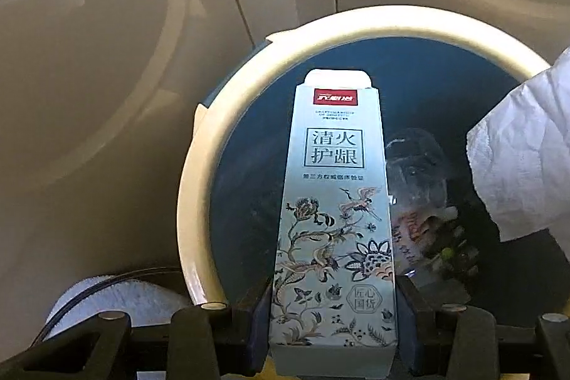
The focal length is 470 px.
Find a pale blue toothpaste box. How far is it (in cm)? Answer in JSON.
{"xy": [330, 231], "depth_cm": 15.2}
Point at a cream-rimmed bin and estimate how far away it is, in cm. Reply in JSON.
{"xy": [196, 189], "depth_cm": 29.0}
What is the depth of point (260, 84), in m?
0.314
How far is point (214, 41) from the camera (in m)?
0.325
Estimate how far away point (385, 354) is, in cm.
12.6
